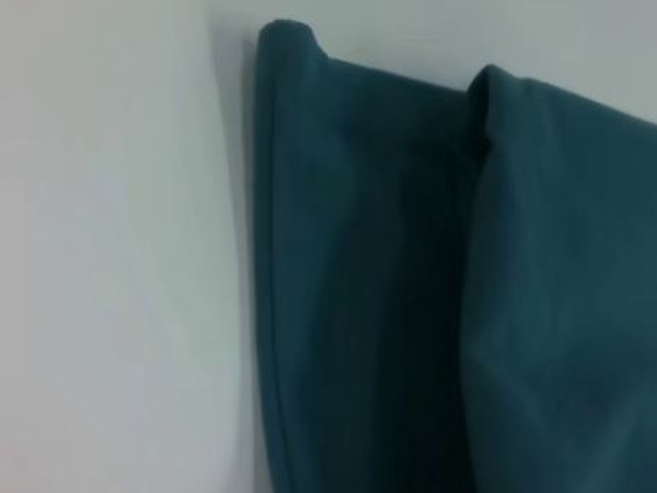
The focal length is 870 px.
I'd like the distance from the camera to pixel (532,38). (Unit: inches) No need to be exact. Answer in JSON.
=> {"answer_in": 13}
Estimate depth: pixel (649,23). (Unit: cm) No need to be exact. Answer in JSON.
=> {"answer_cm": 37}
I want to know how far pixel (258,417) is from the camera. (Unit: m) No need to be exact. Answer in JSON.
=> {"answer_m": 0.21}
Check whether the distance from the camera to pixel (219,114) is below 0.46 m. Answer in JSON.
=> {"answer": true}
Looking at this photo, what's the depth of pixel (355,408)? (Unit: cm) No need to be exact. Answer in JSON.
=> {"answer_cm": 22}
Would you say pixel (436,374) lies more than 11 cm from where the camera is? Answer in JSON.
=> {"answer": true}
